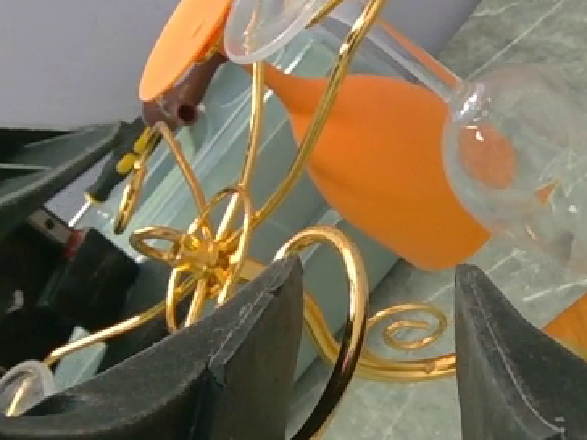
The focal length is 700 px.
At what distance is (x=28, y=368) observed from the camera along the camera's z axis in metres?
0.369

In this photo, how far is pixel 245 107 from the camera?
0.571 m

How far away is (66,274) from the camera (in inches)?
15.01

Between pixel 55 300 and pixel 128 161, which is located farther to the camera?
pixel 128 161

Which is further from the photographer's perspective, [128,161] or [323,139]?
[128,161]

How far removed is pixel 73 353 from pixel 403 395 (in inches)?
11.75

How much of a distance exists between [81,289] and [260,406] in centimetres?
29.9

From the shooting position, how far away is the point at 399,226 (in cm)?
35.2

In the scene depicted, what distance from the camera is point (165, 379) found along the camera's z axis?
87mm

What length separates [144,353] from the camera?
0.099 meters

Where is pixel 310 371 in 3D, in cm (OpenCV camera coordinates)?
(1.8, 14.2, 66.9)

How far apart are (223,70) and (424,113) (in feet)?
1.107

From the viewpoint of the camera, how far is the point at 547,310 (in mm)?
515

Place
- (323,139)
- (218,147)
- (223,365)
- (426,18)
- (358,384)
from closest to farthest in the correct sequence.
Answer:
(223,365) < (323,139) < (218,147) < (358,384) < (426,18)

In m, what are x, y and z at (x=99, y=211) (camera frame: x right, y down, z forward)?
(-0.173, -0.008, 0.672)

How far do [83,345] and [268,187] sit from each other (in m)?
0.227

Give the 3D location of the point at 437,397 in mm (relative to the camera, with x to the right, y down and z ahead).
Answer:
(117, 142, 558)

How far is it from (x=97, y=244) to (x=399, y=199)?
0.169 meters

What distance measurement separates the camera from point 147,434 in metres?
0.066

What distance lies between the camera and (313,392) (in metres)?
0.657

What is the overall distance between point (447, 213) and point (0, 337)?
0.728 ft

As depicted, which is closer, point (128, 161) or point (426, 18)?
point (128, 161)

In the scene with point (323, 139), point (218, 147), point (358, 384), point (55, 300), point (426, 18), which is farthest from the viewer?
point (426, 18)
